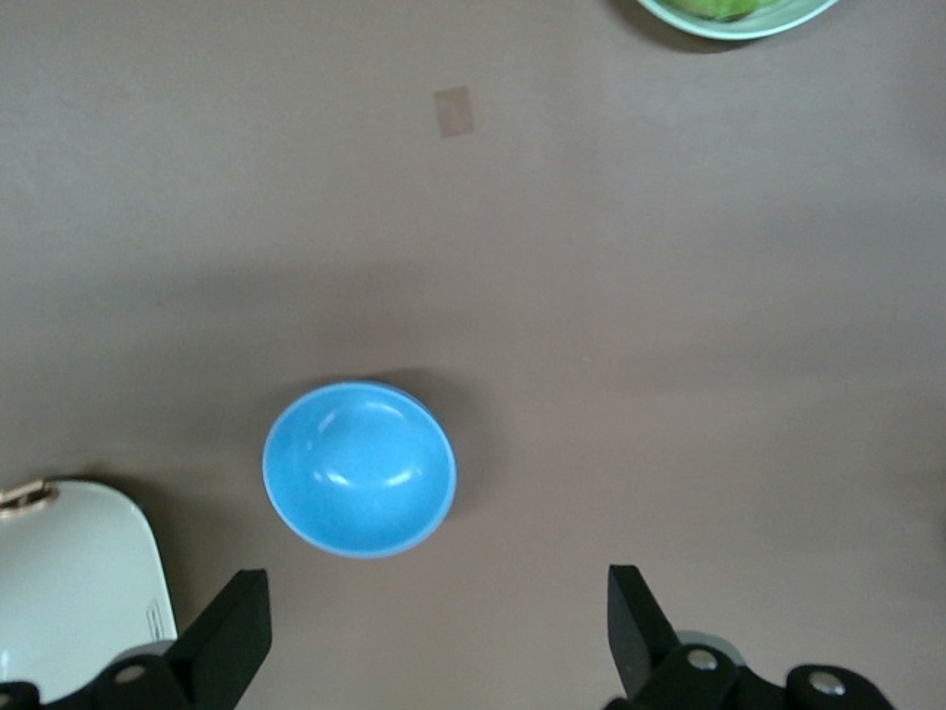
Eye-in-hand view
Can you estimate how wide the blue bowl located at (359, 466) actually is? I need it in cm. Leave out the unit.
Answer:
13.5
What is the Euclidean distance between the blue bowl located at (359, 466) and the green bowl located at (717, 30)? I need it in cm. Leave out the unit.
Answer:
38.9
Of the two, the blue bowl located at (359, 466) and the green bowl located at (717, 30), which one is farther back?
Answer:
blue bowl
